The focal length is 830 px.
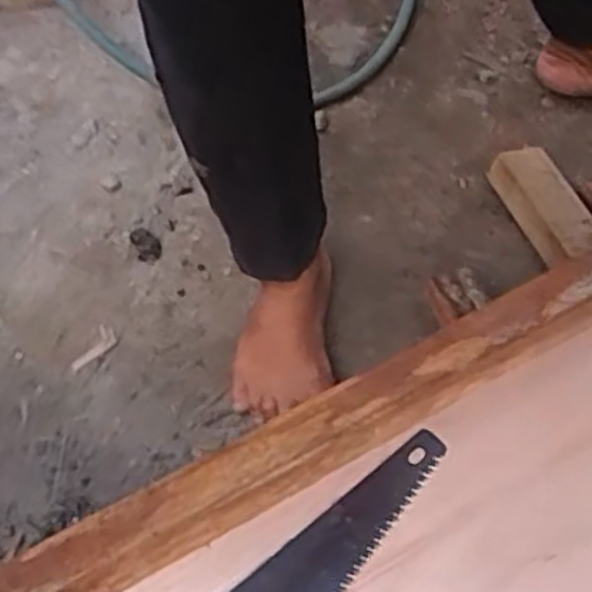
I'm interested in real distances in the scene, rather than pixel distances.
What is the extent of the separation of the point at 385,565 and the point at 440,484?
0.073 m

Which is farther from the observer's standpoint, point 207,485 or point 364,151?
point 364,151

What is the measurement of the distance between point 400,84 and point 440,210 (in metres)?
0.199

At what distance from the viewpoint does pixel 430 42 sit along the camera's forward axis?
1149 mm

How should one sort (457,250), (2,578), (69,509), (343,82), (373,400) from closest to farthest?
(2,578) < (373,400) < (69,509) < (457,250) < (343,82)

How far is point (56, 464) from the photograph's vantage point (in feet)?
2.767

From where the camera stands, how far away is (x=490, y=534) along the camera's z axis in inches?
22.80

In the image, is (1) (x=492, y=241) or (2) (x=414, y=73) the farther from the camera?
(2) (x=414, y=73)

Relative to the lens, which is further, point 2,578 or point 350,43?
point 350,43

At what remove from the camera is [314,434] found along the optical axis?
57.3cm

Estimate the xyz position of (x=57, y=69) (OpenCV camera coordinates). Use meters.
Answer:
(-0.282, -0.270, 1.118)

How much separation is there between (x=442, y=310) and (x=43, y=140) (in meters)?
0.531

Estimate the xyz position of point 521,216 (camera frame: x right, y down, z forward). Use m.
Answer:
(0.255, -0.090, 0.931)

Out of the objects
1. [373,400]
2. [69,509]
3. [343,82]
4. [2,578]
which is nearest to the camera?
[2,578]

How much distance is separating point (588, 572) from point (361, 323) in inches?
15.68

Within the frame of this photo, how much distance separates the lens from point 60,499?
819mm

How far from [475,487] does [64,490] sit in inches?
16.54

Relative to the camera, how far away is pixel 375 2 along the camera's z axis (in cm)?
118.6

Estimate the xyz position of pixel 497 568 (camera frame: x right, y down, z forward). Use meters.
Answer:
(0.142, 0.194, 0.563)

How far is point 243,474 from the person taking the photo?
1.857ft

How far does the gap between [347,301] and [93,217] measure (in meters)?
0.317

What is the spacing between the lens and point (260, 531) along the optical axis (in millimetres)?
589

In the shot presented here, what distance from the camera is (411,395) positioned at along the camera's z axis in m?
0.602
